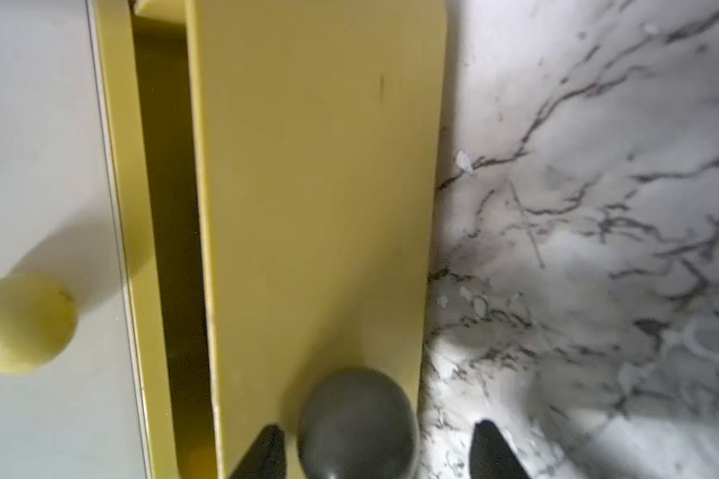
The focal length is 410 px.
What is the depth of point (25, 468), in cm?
14.5
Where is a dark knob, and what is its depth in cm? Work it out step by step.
Location: (357, 439)
Endpoints: (296, 439), (416, 439)
Span in the image = 416 - 296 = 120 px
Real span ≈ 2.6 cm
Distance = focal length · real span / span in the image = 410 · 2.6 / 120 = 8.9 cm
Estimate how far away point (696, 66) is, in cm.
6.3
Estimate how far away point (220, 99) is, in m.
0.07
